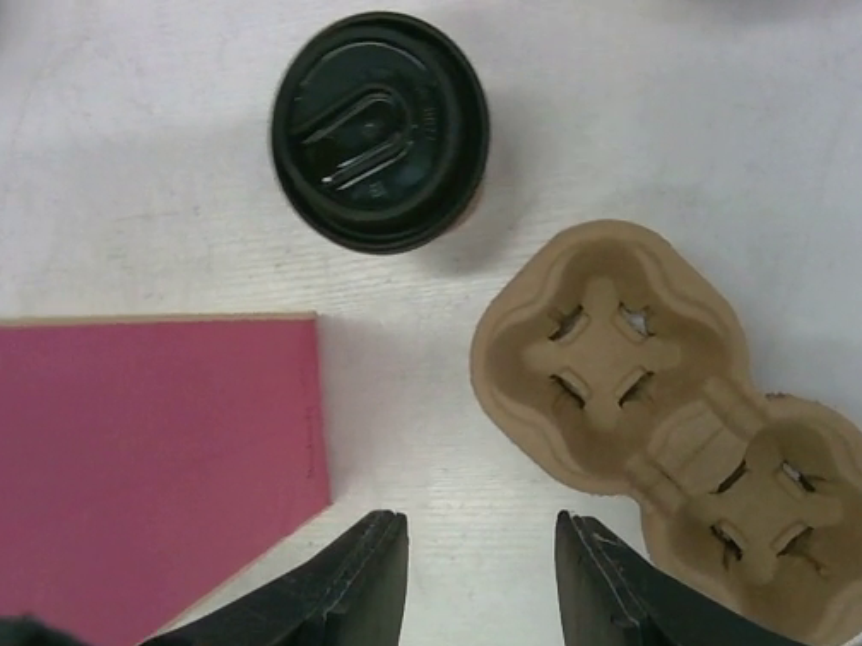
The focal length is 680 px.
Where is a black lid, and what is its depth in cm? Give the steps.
Location: (380, 132)
Edges: (271, 133), (488, 133)
Span in the image = 488 − 271 = 217 px
Actual span ≈ 8.2 cm
Distance = focal length × actual span ÷ span in the image = 680 × 8.2 ÷ 217 = 25.7 cm
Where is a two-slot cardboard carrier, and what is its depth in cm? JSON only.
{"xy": [690, 445], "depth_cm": 28.8}
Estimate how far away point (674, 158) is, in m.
0.334
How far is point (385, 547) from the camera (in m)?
0.116
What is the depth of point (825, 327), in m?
0.337
